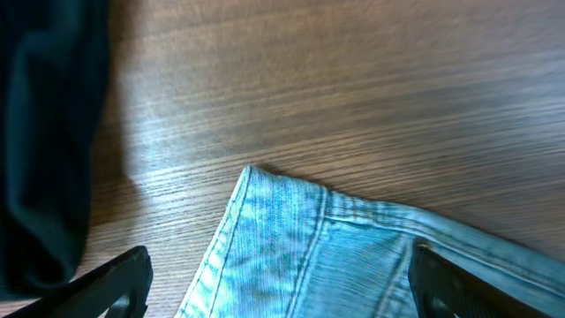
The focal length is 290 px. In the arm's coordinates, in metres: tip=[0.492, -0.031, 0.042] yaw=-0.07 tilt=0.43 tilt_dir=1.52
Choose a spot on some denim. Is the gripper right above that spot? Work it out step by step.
Denim: pixel (309, 255)
Going straight down, the gripper lands at: (282, 222)
Gap right in the picture ≈ 0.014 m
Gap up in the picture ≈ -0.017 m
Picture right, in the arm's axes = (cos(yaw), sin(yaw)) = (cos(-0.07), sin(-0.07)) = (0.998, -0.070)
Picture up, in the arm's axes = (-sin(yaw), cos(yaw)) = (0.070, 0.998)
Move = gap right * picture right + gap up * picture up = 0.014 * (0.998, -0.070) + (-0.017) * (0.070, 0.998) = (0.013, -0.018) m
Goal = tip + move = (0.492, -0.031) + (0.013, -0.018) = (0.505, -0.049) m
Distance to move = sqrt(0.013^2 + (-0.018)^2) = 0.022 m
Lined up (within 0.02 m)? 0.022 >= 0.02, so no
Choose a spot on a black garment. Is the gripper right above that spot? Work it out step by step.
Black garment: pixel (54, 30)
Going straight down, the gripper lands at: (282, 222)
Gap right in the picture ≈ -0.094 m
Gap up in the picture ≈ 0.086 m
Picture right, in the arm's axes = (cos(yaw), sin(yaw)) = (cos(-0.07), sin(-0.07)) = (0.998, -0.070)
Picture up, in the arm's axes = (-sin(yaw), cos(yaw)) = (0.070, 0.998)
Move = gap right * picture right + gap up * picture up = -0.094 * (0.998, -0.070) + 0.086 * (0.070, 0.998) = (-0.088, 0.092) m
Goal = tip + move = (0.492, -0.031) + (-0.088, 0.092) = (0.404, 0.061) m
Distance to move = sqrt((-0.088)^2 + 0.092^2) = 0.127 m
Lined up (within 0.02 m)? 0.127 >= 0.02, so no
